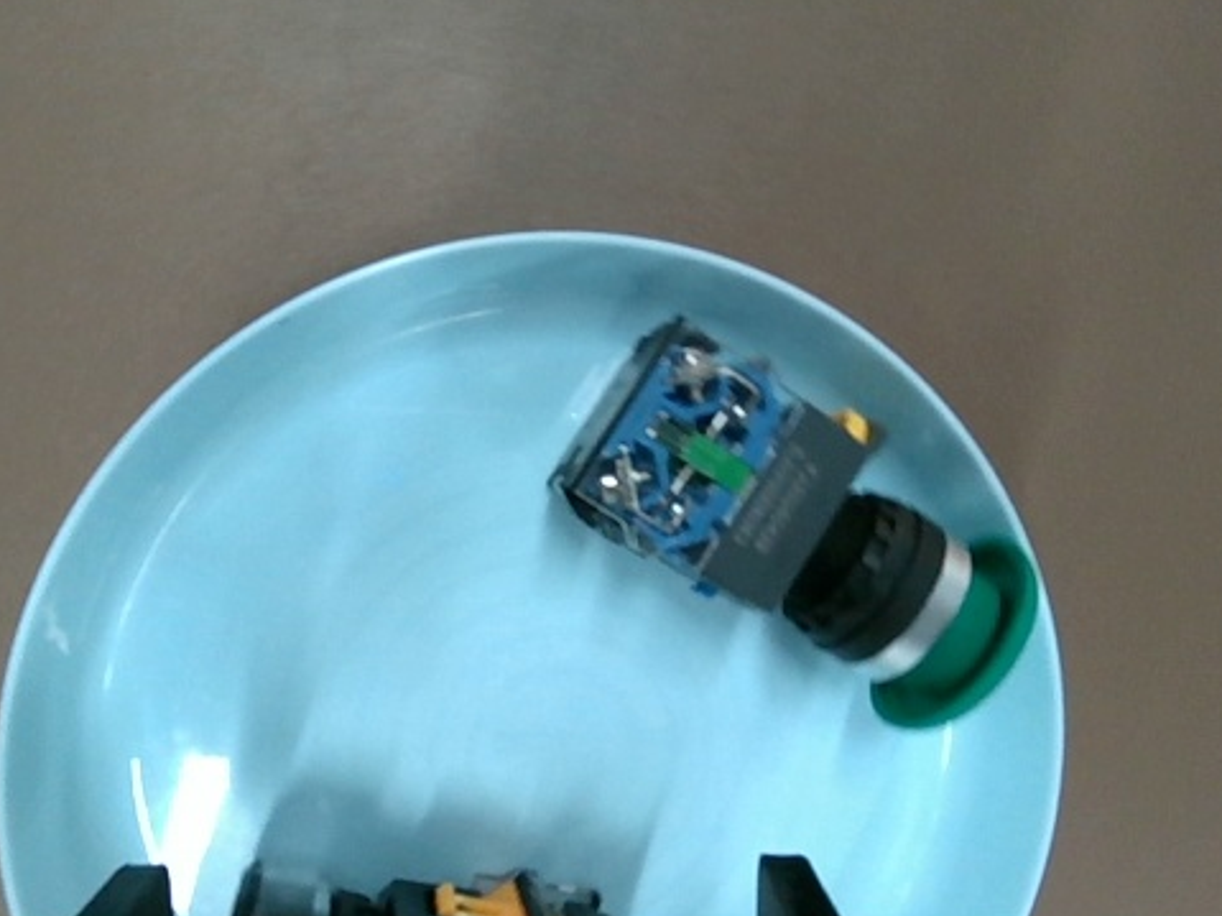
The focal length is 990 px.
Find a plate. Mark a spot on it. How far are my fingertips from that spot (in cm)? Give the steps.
Where the fingertips would meet: at (471, 880), depth ≈ 16.4 cm
Plate: at (325, 636), depth ≈ 17.7 cm
Forward = object depth − fingertip depth = 17.7 − 16.4 = 1.3 cm
Right of the fingertips ≈ -2.7 cm
Down from the fingertips ≈ -3.9 cm
Total distance = √(forward² + right² + down²) = √(1.3² + (-2.7)² + (-3.9)²) = 4.9 cm
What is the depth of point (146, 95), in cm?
16.7
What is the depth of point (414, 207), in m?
0.175
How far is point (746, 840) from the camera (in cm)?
19.1
